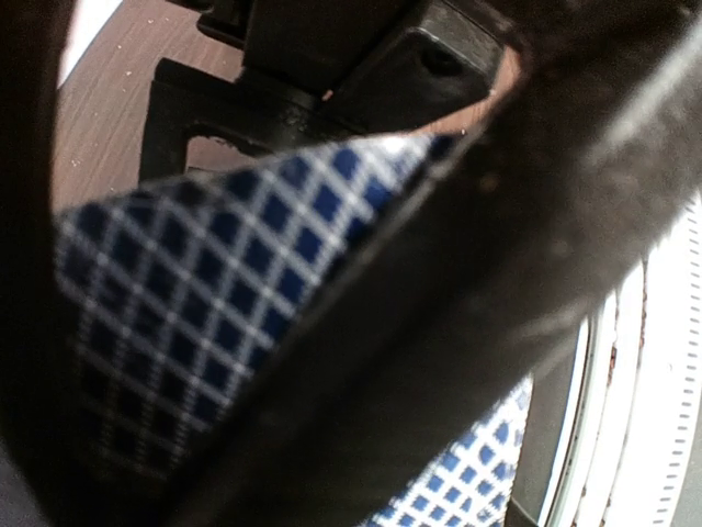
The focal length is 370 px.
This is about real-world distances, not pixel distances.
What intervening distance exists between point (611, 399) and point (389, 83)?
29.6cm

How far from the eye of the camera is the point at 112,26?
408 millimetres

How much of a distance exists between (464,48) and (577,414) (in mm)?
287

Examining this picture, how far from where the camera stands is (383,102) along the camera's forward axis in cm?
7.7

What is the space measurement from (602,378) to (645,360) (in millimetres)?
47

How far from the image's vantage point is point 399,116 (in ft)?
0.26

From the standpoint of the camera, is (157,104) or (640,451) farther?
(640,451)

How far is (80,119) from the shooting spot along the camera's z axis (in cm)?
35.8

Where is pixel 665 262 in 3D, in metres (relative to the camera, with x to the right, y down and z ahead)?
(0.278, -0.010, 0.258)

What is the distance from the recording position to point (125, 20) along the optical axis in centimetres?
40.7

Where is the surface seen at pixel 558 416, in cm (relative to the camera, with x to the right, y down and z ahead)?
(14.9, 10.7, 23.7)

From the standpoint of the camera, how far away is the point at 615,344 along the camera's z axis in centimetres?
25.1

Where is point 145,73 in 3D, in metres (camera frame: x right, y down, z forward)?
(-0.273, -0.254, 0.363)

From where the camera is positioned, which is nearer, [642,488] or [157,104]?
[157,104]

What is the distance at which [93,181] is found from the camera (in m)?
0.33

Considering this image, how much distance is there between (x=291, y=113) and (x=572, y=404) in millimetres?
275

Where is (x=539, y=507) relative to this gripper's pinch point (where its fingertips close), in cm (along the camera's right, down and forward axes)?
(13.5, 12.7, 12.8)

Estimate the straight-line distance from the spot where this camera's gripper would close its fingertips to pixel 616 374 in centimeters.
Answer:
25.9

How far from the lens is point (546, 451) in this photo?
0.23 m

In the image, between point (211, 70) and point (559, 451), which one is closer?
point (559, 451)

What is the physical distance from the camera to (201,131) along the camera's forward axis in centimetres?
8.6

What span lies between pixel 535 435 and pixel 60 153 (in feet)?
1.96

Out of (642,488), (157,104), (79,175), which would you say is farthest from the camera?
(79,175)

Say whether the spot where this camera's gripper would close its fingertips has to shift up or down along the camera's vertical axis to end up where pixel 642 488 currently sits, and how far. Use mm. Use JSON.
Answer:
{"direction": "down", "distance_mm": 130}

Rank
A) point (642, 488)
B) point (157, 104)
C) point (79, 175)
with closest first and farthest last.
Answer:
1. point (157, 104)
2. point (642, 488)
3. point (79, 175)

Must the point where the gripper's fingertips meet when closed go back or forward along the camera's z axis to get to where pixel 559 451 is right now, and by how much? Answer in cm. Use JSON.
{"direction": "forward", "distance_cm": 13.8}

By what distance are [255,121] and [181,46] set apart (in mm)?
423
